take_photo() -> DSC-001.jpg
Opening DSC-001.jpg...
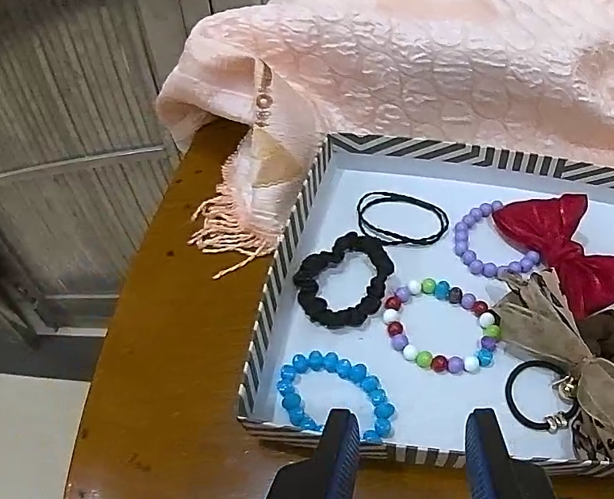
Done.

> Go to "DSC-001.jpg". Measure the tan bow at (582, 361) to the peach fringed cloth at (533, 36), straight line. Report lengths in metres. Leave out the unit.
0.252
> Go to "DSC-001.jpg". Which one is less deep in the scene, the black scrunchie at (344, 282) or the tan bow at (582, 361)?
tan bow
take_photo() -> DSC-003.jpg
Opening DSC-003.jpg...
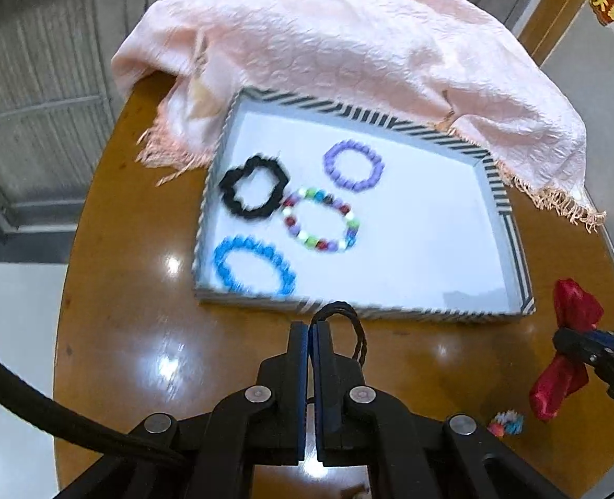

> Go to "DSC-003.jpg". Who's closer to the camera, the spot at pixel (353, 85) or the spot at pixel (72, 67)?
spot at pixel (353, 85)
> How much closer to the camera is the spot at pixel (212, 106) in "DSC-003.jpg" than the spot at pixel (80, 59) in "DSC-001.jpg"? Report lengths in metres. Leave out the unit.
0.440
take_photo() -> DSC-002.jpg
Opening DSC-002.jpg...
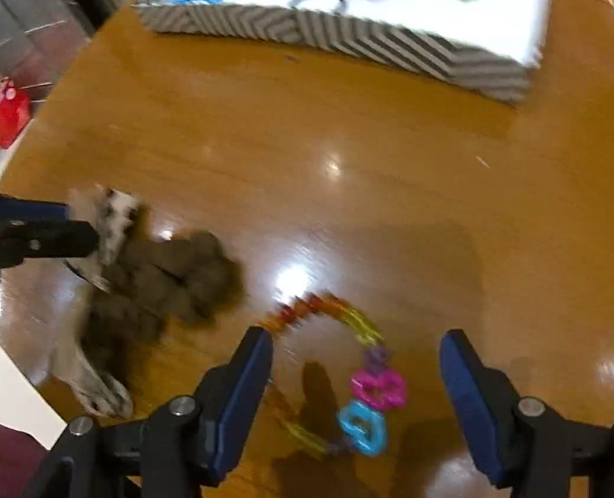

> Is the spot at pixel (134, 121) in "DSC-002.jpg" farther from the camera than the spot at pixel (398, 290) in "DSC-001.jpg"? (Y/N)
N
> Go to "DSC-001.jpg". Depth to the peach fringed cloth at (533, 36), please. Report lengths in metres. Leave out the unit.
0.325
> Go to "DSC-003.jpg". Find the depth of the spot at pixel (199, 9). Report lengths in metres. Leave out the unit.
0.260
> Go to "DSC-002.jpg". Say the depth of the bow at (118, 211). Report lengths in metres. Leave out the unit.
0.189
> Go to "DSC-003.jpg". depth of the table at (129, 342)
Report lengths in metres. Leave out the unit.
0.216
